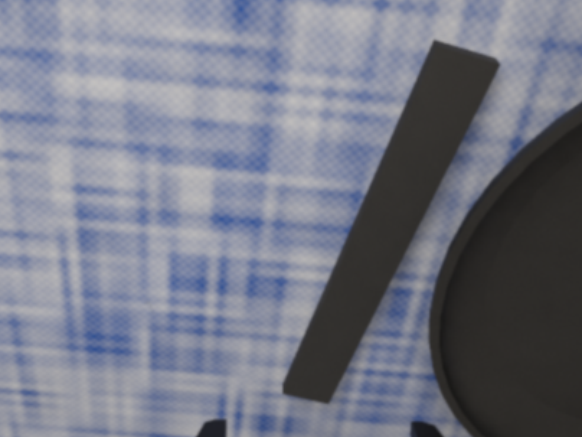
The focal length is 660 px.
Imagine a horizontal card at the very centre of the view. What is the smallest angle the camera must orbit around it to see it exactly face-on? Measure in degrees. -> 35°.
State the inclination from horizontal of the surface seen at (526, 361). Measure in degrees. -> 0°.
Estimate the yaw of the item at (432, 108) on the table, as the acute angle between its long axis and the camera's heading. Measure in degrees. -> 17°.
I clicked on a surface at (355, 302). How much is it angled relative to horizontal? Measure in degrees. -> 0°.
